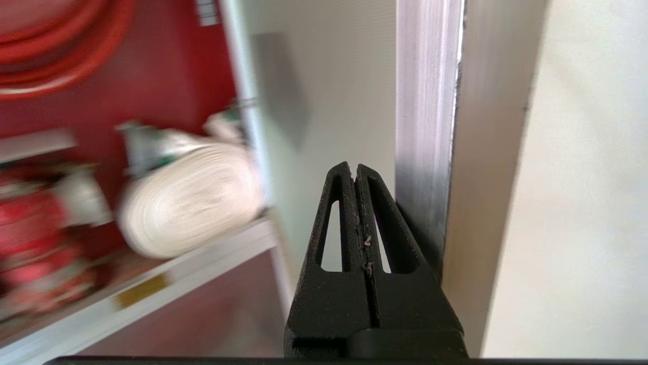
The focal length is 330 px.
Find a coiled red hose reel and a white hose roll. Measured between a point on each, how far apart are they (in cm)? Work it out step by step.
Coiled red hose reel: at (62, 34), depth ≈ 44.9 cm
White hose roll: at (196, 198), depth ≈ 67.7 cm
Difference across the image ≈ 25.4 cm
Depth difference = 67.7 − 44.9 = 22.8 cm
Distance = √(difference across the image² + depth difference²) = √(25.4² + 22.8²) = 34.1 cm
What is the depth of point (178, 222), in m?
0.652
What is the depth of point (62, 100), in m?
0.575
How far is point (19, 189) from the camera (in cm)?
49.6
